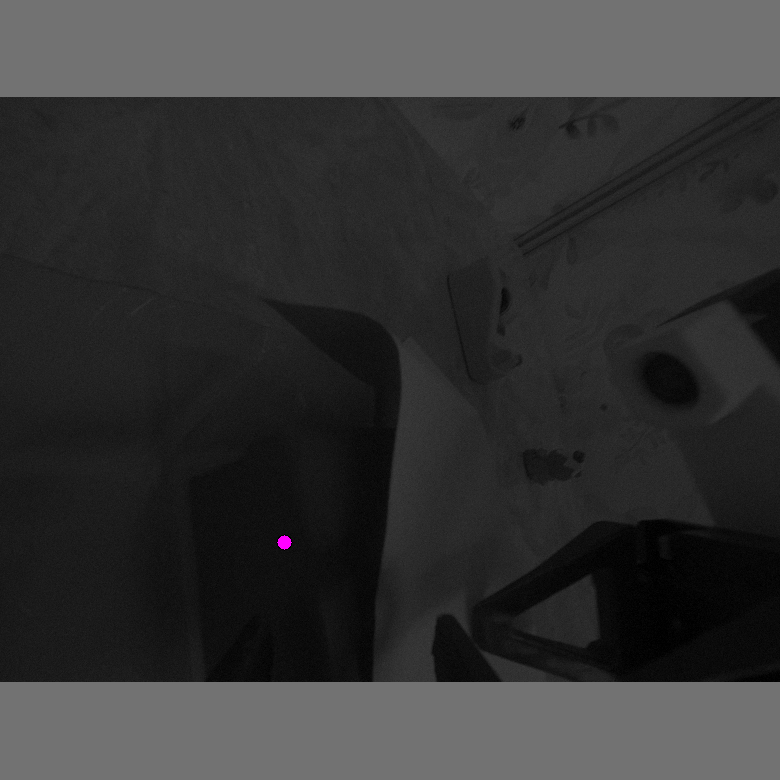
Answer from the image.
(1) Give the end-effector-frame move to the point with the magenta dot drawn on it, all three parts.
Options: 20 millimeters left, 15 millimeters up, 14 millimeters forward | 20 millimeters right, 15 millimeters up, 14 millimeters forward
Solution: 20 millimeters left, 15 millimeters up, 14 millimeters forward
